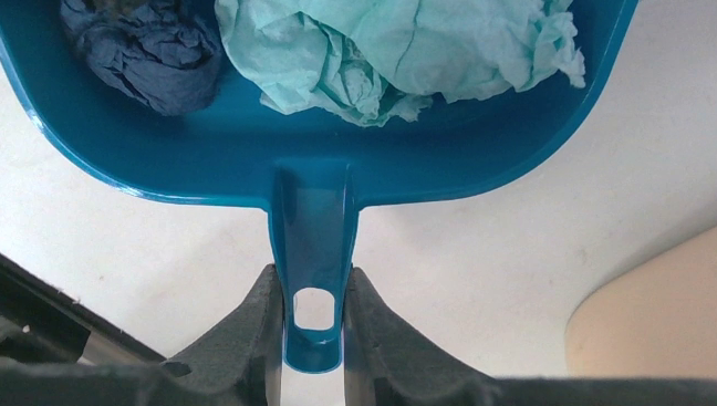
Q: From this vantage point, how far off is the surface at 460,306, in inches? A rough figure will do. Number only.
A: 10
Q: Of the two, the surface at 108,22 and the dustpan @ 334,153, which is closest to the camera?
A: surface at 108,22
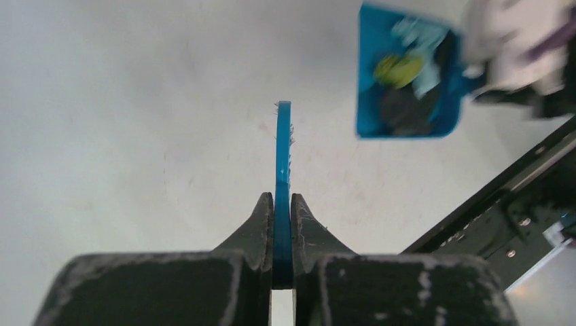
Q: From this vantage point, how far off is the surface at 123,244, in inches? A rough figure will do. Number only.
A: 15
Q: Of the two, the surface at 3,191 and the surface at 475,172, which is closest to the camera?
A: surface at 3,191
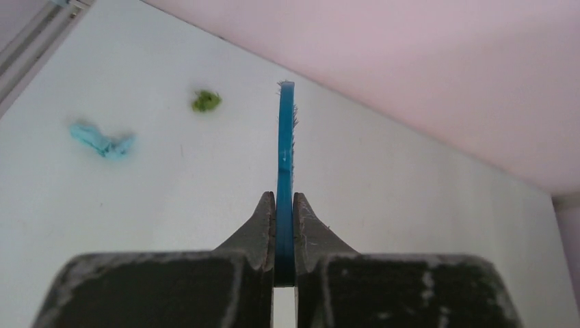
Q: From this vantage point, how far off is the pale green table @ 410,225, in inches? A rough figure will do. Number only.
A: 22
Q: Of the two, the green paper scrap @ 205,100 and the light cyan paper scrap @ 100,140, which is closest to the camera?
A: light cyan paper scrap
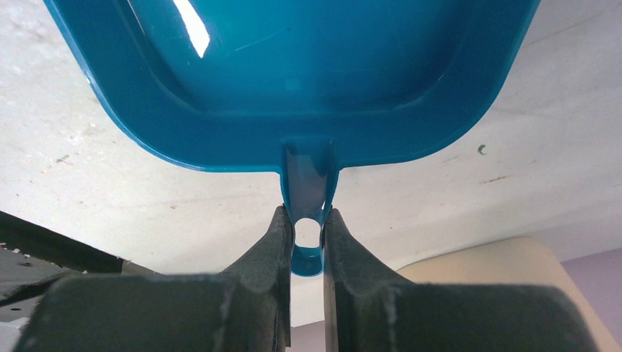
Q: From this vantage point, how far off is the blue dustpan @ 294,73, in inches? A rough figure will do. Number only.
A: 4
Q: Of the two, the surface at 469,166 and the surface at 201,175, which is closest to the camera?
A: surface at 201,175
